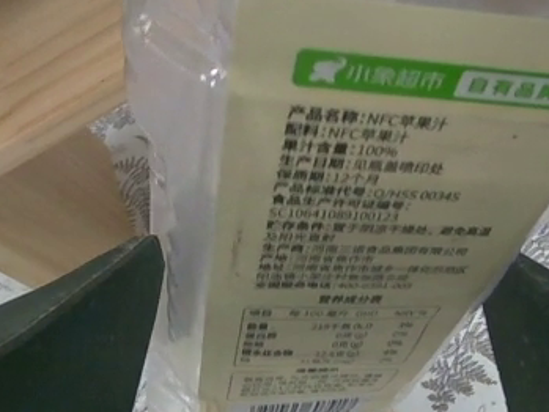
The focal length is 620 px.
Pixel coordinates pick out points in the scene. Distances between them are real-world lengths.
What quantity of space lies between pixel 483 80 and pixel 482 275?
4.7cm

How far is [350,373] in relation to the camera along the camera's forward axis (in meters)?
0.145

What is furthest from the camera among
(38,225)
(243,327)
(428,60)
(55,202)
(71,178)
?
(71,178)

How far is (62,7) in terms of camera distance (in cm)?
30.3

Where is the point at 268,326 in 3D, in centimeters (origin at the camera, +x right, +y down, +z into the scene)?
(-0.1, 2.4, 12.7)

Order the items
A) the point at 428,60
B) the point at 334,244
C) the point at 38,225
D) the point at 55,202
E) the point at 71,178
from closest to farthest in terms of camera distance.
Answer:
the point at 428,60 → the point at 334,244 → the point at 38,225 → the point at 55,202 → the point at 71,178

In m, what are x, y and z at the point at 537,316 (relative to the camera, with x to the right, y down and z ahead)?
(0.048, 0.020, 0.110)

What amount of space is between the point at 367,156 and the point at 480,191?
0.020m

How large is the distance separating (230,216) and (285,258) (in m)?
0.014

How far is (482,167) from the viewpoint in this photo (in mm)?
91

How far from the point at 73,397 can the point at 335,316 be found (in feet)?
0.164

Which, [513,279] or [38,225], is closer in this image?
[513,279]

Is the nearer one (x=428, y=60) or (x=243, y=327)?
(x=428, y=60)

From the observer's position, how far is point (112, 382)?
12.4 cm

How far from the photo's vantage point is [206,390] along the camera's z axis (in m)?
0.151

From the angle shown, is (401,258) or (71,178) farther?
(71,178)

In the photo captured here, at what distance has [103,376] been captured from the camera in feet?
0.390

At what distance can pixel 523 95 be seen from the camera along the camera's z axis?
81 millimetres

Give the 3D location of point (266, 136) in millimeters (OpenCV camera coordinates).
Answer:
(-1, -10, 87)

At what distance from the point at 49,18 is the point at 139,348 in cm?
21.7

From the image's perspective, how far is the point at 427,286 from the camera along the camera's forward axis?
11.7cm

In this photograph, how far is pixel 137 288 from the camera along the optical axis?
139 mm

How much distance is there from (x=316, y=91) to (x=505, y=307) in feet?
0.246
